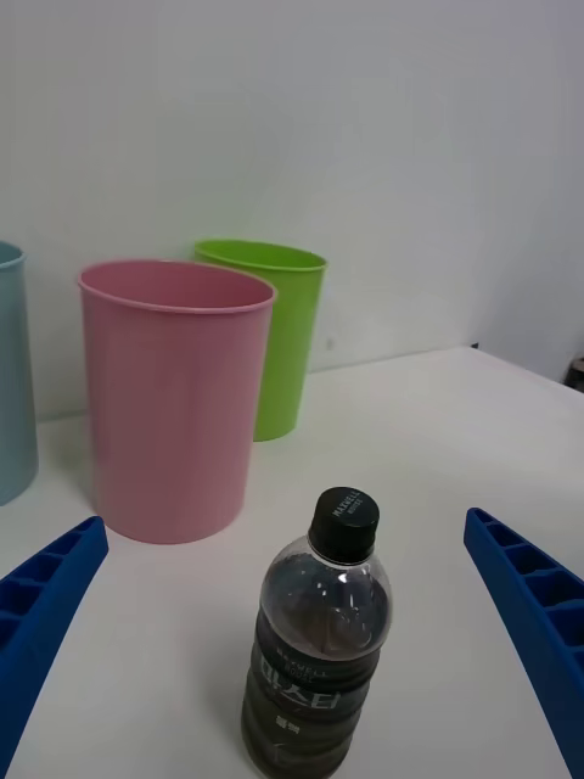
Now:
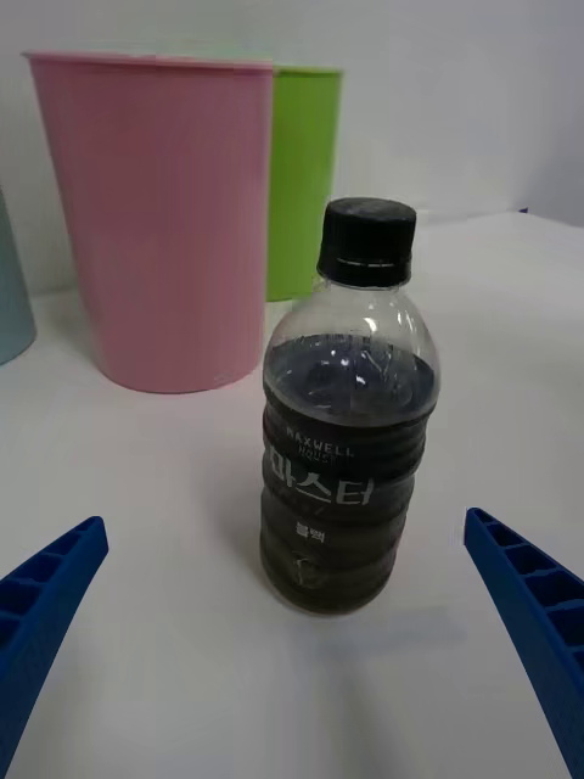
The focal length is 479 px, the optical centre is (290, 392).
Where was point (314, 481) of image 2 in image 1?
[295, 691]
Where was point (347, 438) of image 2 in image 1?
[322, 665]
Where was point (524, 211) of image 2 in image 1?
[476, 346]
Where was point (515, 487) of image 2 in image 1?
[455, 656]
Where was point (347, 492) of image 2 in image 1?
[320, 700]
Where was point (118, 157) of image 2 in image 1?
[146, 368]
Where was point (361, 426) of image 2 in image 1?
[333, 658]
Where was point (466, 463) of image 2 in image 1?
[416, 629]
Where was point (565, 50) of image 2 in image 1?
[508, 228]
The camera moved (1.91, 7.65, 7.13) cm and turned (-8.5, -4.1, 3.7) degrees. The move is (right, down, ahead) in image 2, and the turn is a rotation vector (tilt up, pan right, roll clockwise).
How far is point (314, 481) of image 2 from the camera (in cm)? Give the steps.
In image 1: (295, 691)
Lens distortion: small
Corrected for the turn = (295, 691) rotated by (8.5, 4.1, -3.7) degrees = (343, 599)
Disparity in y = 599 − 481 = 118 px
Pixels from centre = 599 − 392 = 207 px
Depth = (focal length × move down − pixels from centre × move ahead) / disparity = (479 × 7.65 − 207 × 7.13) / 118 = (3664.35 − 1475.91) / 118 = 2188.44 / 118 = 18.5 cm
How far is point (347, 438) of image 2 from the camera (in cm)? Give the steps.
In image 1: (322, 665)
Lens distortion: small
Corrected for the turn = (322, 665) rotated by (8.5, 4.1, -3.7) degrees = (368, 576)
Disparity in y = 576 − 438 = 138 px
Pixels from centre = 576 − 392 = 184 px
Depth = (focal length × move down − pixels from centre × move ahead) / disparity = (479 × 7.65 − 184 × 7.13) / 138 = (3664.35 − 1311.92) / 138 = 2352.43 / 138 = 17.0 cm
